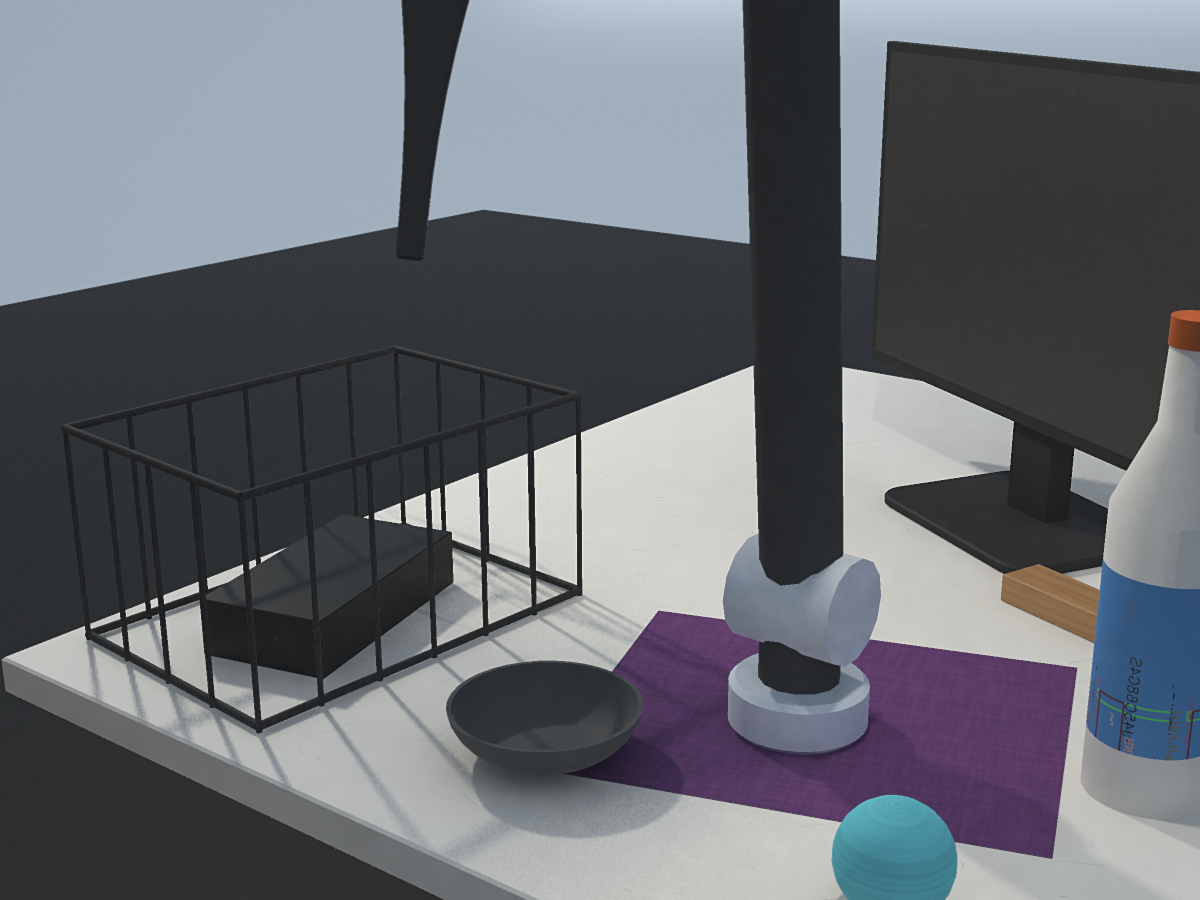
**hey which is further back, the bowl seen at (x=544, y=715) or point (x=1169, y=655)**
bowl seen at (x=544, y=715)

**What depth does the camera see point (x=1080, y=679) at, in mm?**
1120

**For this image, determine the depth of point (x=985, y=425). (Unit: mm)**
1706

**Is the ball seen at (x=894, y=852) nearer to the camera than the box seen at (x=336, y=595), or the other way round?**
ball

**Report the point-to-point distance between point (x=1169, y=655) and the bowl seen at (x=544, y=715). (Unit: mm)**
401

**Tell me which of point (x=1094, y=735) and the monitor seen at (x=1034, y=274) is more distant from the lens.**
monitor seen at (x=1034, y=274)

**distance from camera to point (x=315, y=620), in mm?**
1064

